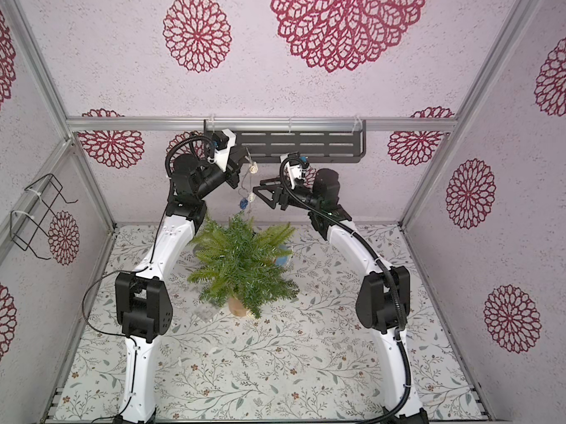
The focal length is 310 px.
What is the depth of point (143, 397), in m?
0.639
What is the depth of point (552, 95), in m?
0.683
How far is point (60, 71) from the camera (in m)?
0.844
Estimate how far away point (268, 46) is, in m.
0.802
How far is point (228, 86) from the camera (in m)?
0.873
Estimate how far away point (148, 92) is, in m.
0.887
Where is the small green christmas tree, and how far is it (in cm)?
(239, 267), 75.1 cm
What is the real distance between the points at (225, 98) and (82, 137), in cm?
47.5
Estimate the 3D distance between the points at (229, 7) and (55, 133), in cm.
60.6
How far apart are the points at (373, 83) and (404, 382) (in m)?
0.783
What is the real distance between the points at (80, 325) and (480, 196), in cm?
127.7
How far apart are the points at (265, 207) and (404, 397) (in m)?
0.802
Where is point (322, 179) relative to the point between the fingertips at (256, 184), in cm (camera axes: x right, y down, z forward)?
15.7, 1.4, -12.0
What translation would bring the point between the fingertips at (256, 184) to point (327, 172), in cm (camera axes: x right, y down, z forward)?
17.4, -0.8, -10.5
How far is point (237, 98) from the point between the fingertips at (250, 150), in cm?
21.3
